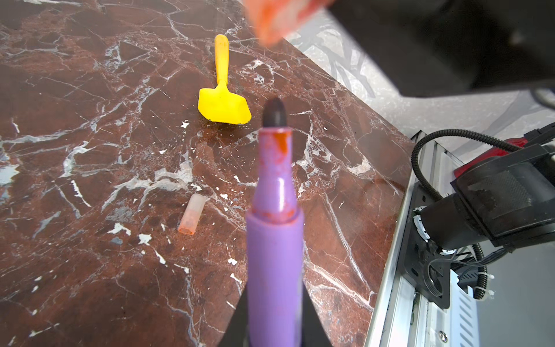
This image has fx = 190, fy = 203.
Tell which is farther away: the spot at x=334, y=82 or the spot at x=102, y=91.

The spot at x=334, y=82.

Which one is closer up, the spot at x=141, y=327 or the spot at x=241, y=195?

The spot at x=141, y=327.

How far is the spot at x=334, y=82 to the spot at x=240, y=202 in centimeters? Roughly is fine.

41 centimeters.

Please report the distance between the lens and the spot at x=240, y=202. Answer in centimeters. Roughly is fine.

23 centimeters.

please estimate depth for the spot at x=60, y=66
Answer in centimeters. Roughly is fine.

24 centimeters.

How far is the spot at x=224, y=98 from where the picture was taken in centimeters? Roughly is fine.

31 centimeters.

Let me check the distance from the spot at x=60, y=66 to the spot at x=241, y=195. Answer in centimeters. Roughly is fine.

27 centimeters.

